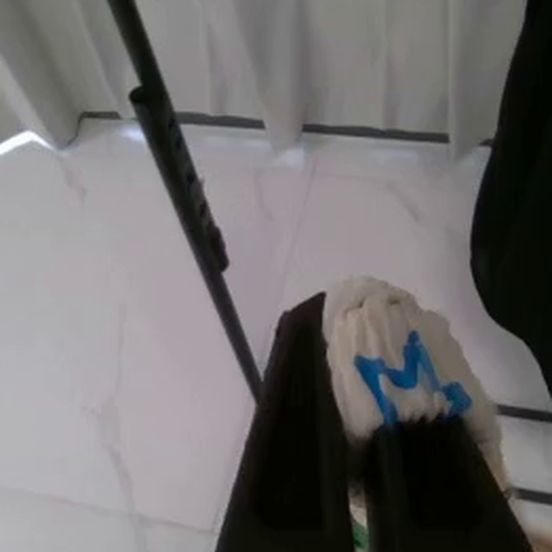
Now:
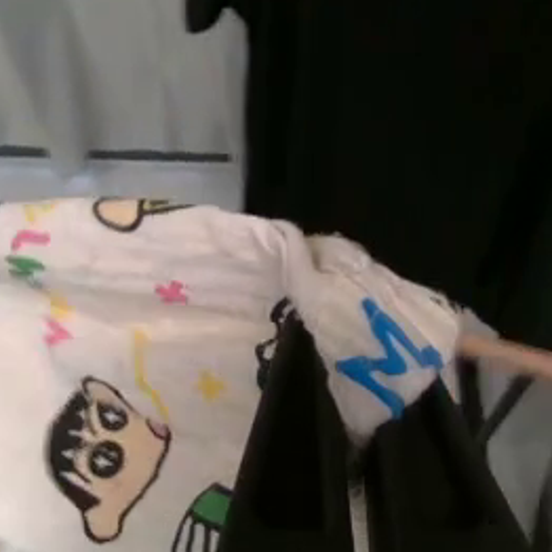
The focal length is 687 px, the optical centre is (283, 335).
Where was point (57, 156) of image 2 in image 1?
[273, 129]
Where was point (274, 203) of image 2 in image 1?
[515, 198]
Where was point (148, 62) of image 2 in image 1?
[376, 36]
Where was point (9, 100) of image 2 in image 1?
[235, 71]
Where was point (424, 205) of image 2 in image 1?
out of view
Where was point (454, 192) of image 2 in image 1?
out of view
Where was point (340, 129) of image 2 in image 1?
out of view
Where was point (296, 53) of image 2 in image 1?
out of view
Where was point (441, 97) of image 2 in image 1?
out of view
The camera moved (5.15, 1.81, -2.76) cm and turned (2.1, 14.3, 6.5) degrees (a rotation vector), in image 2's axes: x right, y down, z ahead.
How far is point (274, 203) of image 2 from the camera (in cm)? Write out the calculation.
In image 1: (515, 198)
Lens distortion: small
With the camera's turn undone = (515, 198) rotated by (-2.1, -14.3, -6.5) degrees = (320, 215)
Disparity in x = 320 − 274 = 46 px
Pixels from centre = 320 − 283 = 37 px
Depth = (focal length × move right − pixels from centre × move ahead) / disparity = (687 × 5.15 − 37 × (-2.76)) / 46 = (3538.05 − (-102.12)) / 46 = 3640.17 / 46 = 79.1 cm
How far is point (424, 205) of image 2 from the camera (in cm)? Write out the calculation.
In image 1: out of view, so can't triangulate
Depth by eye ≈ 53.7 cm
